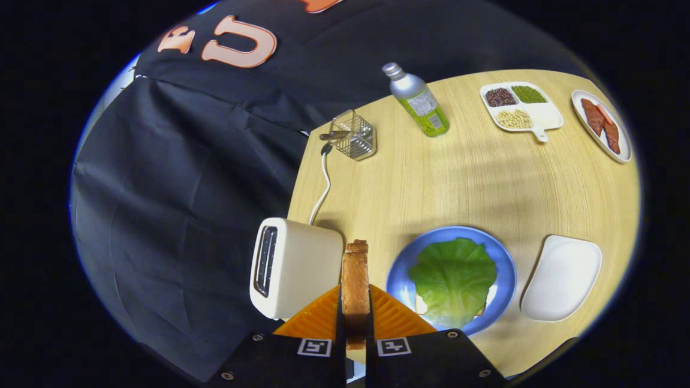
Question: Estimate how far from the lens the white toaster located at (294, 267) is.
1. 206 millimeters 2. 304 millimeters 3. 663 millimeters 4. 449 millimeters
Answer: 2

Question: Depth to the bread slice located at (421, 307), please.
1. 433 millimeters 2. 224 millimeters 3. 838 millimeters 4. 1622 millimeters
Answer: 2

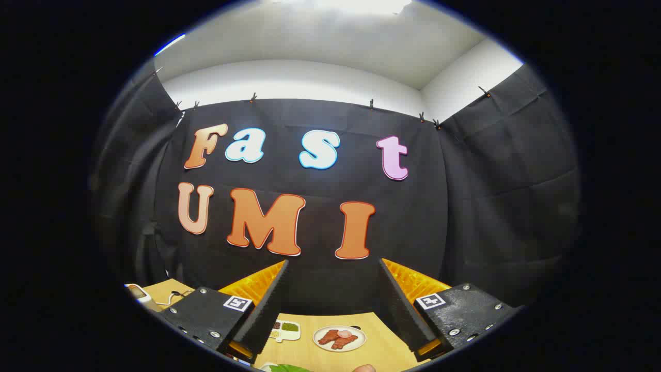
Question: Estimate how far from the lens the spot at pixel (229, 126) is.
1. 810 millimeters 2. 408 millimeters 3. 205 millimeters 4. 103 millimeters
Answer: 1

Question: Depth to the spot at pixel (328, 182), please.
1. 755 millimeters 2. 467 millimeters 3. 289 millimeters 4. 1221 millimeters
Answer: 1

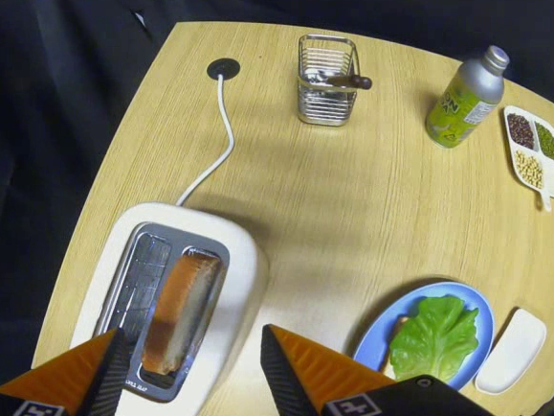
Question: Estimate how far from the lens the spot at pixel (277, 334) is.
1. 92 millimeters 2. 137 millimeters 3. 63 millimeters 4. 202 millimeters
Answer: 2

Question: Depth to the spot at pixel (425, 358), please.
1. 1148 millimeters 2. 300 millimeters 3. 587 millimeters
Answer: 2

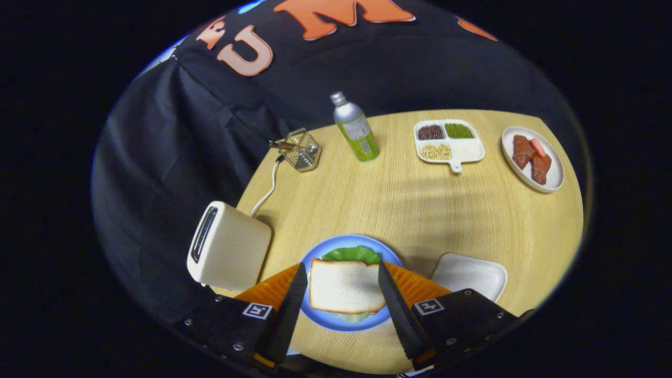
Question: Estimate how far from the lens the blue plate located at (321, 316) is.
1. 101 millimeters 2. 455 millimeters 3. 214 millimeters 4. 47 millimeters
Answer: 3

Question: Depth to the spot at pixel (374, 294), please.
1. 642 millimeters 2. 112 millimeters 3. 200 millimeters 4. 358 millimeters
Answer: 3

